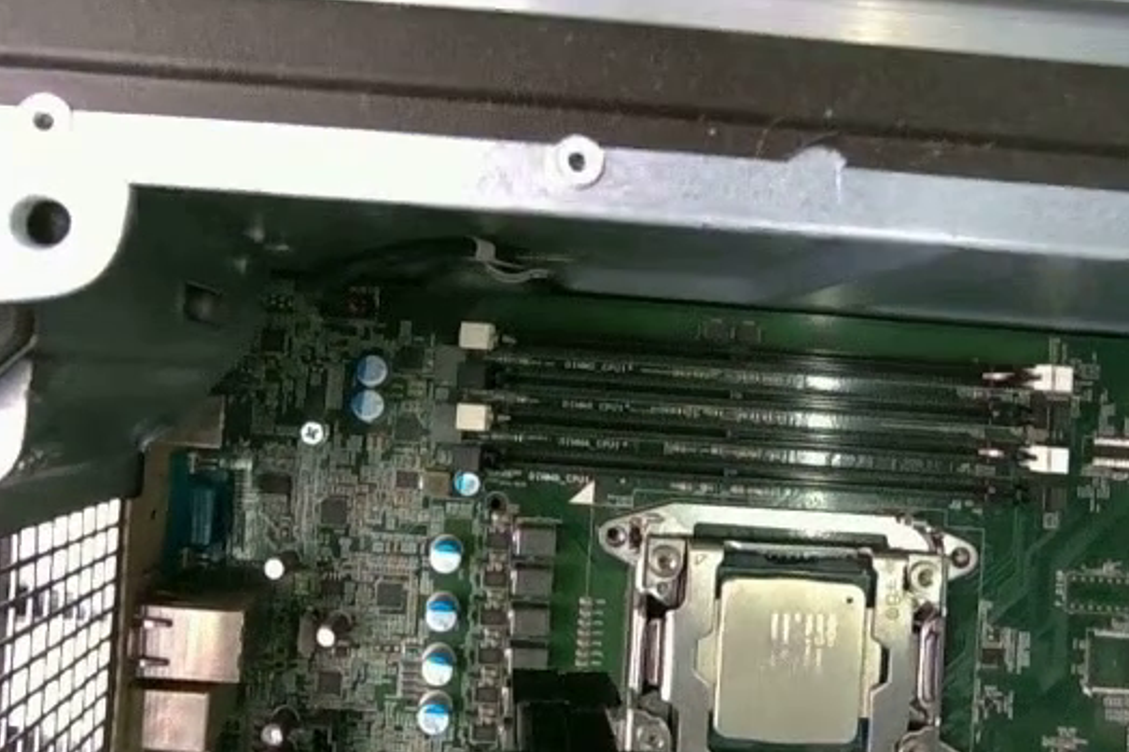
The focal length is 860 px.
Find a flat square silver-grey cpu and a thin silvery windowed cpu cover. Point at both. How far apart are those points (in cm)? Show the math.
Flat square silver-grey cpu: pixel (791, 653), depth ~ 22.0 cm
Thin silvery windowed cpu cover: pixel (681, 653), depth ~ 22.0 cm
Difference in the image plane ~ 2.9 cm
Depth difference = 22.0 - 22.0 = 0.0 cm
Distance = sqrt(difference in the image plane**2 + depth difference**2) = sqrt(2.9**2 + 0.0**2) = 2.9 cm
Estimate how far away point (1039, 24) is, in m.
0.26
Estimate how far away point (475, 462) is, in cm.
20.9
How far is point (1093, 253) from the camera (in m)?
0.08
